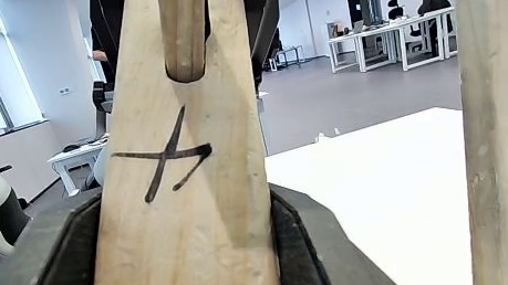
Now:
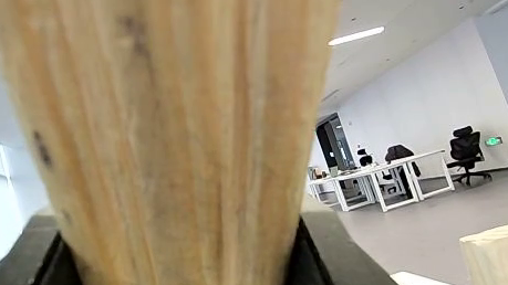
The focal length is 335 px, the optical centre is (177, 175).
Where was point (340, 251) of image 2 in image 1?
on the gripper
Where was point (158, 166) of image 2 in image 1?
out of view
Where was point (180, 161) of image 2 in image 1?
out of view
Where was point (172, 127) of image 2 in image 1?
out of view
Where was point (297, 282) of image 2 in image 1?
on the gripper
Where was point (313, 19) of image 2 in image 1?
out of view
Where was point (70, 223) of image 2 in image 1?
moved
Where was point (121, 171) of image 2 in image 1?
out of view
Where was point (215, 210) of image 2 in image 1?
out of view
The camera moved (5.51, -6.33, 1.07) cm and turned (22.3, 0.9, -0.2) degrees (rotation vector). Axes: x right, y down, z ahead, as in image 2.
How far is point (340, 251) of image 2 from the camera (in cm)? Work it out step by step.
Same point in image 1: it moves with the camera, so can't triangulate
Estimated depth ≈ 6.2 cm
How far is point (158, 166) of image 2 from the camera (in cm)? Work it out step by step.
Same point in image 1: out of view, so can't triangulate
Estimated depth ≈ 5.5 cm
